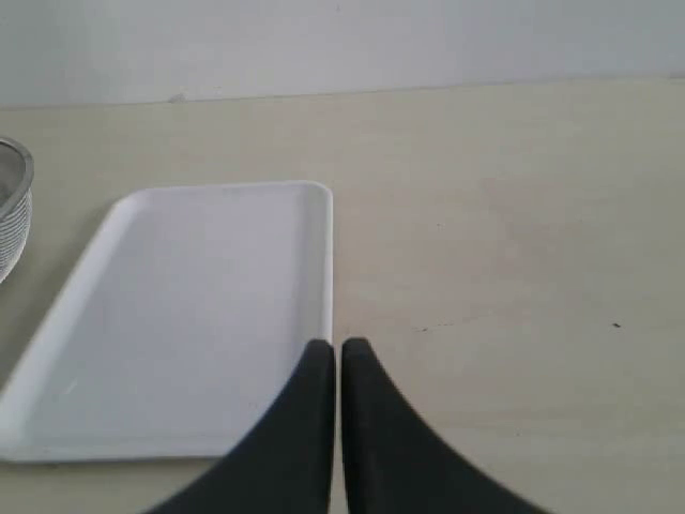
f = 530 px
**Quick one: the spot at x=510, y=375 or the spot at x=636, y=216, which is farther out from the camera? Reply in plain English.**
Of the spot at x=636, y=216 and the spot at x=510, y=375, the one sitting further away is the spot at x=636, y=216.

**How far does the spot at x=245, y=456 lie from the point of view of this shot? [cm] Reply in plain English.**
Along the camera's viewing axis, the spot at x=245, y=456 is 7.1 cm out.

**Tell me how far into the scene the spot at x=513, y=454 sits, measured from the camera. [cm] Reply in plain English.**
The camera's distance to the spot at x=513, y=454 comes out to 29.1 cm.

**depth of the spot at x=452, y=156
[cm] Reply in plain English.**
In this image, the depth of the spot at x=452, y=156 is roughly 55.9 cm.

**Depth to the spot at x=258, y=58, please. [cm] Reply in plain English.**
The camera depth at the spot at x=258, y=58 is 68.4 cm.

